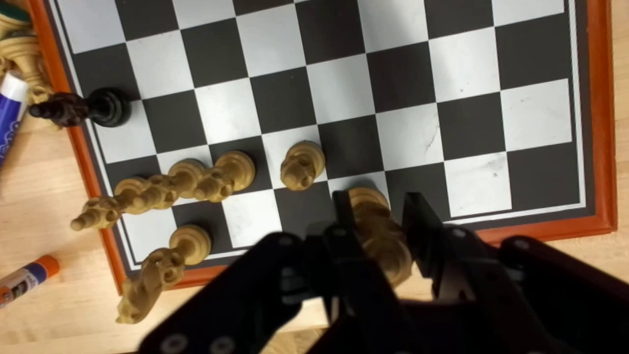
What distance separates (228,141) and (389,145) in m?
0.114

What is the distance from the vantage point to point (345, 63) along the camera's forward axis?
0.785 feet

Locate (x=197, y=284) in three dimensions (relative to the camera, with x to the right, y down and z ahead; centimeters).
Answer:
(-9.6, 8.7, 29.5)

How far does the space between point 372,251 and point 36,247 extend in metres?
0.315

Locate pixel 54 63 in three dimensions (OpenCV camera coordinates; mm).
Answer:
(-190, -83, 263)

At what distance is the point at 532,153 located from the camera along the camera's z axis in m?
0.240

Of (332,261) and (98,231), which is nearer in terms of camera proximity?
(332,261)

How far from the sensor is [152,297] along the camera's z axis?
0.210 meters

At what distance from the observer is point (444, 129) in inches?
9.53

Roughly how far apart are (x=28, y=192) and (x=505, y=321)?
1.179 feet

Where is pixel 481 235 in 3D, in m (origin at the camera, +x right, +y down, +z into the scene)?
(0.118, 0.041, 0.257)

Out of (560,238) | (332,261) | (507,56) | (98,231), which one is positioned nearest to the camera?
(332,261)

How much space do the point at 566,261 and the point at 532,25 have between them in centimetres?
17.5

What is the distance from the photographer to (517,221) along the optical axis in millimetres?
251

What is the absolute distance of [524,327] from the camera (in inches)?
2.98

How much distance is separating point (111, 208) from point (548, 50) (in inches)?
11.42

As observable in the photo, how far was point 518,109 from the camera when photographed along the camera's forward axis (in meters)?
0.235

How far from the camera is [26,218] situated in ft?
1.008

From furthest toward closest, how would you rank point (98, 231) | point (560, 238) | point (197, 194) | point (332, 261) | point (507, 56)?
point (98, 231) → point (560, 238) → point (507, 56) → point (197, 194) → point (332, 261)

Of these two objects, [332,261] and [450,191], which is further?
[450,191]

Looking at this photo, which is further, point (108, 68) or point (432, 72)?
point (108, 68)

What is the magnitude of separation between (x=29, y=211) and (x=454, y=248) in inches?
13.51

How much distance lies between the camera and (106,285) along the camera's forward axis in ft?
1.034
